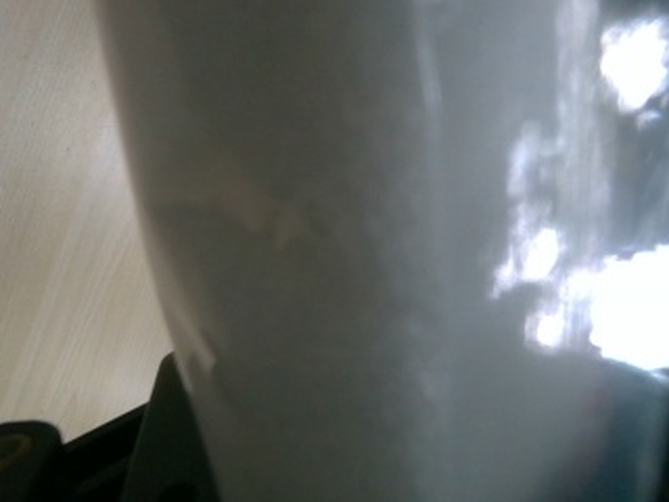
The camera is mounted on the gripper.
Question: Straight-line distance, the surface at x=90, y=233 to the surface at x=88, y=308?
Answer: 2.3 inches

Question: From the camera, how far is the wood counter at pixel x=5, y=210?
Answer: 7.6 inches

Question: Using depth, how far is the wood counter at pixel x=5, y=210 from the surface at x=61, y=70?
Answer: 2.5 inches

Question: For this image, determine the depth of the surface at x=88, y=116.
Answer: 8.8 inches

Question: Would you say the surface at x=90, y=233 sits under 7 inches away from the camera?
Answer: nope

